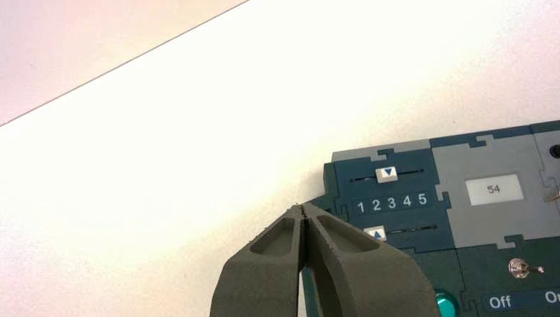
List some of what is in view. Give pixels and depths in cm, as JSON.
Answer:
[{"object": "green button", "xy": [448, 307], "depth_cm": 27.5}]

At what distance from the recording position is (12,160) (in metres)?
0.477

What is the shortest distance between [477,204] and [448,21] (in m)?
0.288

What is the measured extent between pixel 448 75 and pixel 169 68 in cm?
40.4

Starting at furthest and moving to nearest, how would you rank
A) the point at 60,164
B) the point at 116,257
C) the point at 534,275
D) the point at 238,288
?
1. the point at 60,164
2. the point at 116,257
3. the point at 534,275
4. the point at 238,288

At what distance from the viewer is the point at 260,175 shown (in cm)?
42.4

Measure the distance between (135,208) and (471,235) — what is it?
403 millimetres

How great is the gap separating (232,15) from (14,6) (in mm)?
271

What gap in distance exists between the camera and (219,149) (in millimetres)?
440

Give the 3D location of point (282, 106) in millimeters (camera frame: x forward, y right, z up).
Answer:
(446, 3, 73)

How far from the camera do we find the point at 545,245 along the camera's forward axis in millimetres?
286

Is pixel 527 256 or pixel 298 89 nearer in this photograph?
pixel 527 256

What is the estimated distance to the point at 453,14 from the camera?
0.453 metres

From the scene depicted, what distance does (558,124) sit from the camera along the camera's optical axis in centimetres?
31.1

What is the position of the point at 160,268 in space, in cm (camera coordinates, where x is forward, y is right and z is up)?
(40.7, -15.6, -14.3)

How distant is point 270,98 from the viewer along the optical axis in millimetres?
452

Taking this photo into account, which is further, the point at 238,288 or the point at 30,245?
the point at 30,245

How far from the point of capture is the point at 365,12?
47.1 centimetres
